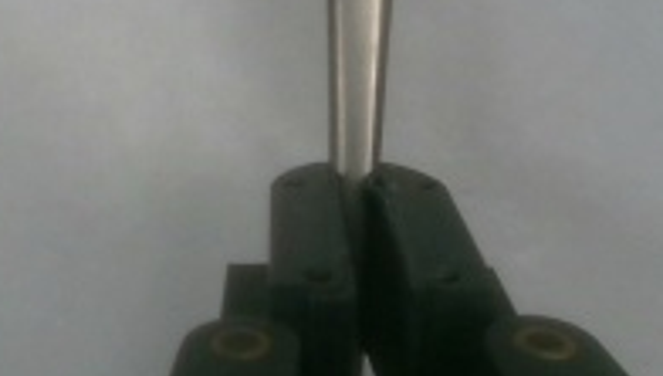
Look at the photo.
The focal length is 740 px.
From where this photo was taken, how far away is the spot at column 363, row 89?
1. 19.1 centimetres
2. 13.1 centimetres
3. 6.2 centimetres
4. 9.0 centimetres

4

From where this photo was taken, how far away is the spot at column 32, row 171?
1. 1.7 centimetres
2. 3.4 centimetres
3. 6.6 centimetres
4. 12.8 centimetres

4

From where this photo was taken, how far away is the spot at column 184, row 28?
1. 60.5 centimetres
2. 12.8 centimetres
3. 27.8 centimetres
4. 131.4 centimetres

2

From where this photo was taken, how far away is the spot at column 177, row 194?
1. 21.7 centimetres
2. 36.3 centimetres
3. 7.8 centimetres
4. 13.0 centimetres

4

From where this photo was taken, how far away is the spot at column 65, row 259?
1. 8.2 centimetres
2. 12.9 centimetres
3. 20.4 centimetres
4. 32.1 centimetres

2

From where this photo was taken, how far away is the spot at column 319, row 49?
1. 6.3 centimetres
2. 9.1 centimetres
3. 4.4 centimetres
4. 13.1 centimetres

4

